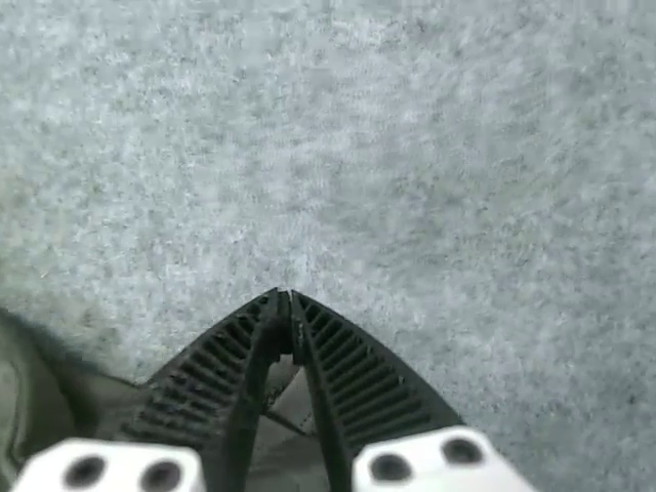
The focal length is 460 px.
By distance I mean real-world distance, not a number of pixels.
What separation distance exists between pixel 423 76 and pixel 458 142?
0.02 meters

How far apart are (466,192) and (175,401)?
0.11m

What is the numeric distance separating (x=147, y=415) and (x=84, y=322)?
3.37 inches

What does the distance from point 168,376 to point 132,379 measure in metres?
0.07

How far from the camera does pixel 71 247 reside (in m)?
0.16

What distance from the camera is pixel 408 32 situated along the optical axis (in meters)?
0.15

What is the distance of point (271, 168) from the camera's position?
15.2 cm

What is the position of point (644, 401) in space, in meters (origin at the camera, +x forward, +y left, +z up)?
(0.158, -0.109, -0.055)

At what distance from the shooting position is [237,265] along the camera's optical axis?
0.512 feet

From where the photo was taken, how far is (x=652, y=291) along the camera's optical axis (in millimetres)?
153

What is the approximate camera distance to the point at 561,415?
16.0 centimetres

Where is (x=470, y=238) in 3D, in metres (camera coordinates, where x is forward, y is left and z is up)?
(0.153, -0.049, 0.000)

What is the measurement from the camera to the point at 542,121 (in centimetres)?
14.8

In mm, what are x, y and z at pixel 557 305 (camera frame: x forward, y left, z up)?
(155, -78, -22)

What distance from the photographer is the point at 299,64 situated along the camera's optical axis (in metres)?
0.15

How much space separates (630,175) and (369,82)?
89 millimetres

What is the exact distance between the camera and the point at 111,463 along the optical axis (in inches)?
2.96

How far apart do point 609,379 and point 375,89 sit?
0.408 feet
